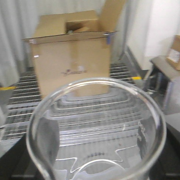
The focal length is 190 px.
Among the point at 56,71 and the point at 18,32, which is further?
the point at 18,32

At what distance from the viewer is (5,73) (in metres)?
1.92

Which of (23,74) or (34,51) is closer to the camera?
(34,51)

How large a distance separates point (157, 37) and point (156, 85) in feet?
1.49

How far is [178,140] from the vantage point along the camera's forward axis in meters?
0.09

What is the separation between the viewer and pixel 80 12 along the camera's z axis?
1671mm

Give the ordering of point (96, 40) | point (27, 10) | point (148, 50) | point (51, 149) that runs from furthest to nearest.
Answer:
point (148, 50)
point (27, 10)
point (96, 40)
point (51, 149)

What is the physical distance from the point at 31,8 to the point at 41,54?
697mm

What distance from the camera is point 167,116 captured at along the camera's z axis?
1.53 meters

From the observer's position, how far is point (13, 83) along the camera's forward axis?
1.98 metres

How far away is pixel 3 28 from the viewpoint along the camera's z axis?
1642mm

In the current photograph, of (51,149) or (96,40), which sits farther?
(96,40)

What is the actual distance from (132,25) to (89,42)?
2.413 feet

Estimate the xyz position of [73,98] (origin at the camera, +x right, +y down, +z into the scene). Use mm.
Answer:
(-13, 7, 143)

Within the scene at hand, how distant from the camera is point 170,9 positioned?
1.54 meters

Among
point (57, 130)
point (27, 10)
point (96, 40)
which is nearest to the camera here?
point (57, 130)

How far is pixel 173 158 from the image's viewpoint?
0.09 metres

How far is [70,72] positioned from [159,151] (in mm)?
1226

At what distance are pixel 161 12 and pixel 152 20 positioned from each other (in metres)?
0.10

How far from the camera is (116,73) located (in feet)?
5.42

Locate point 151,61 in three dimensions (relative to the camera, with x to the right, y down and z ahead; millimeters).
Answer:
(527, -243, 1555)

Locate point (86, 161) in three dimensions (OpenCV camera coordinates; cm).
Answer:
(-0.2, 5.1, 13.5)

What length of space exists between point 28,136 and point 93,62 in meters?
1.18
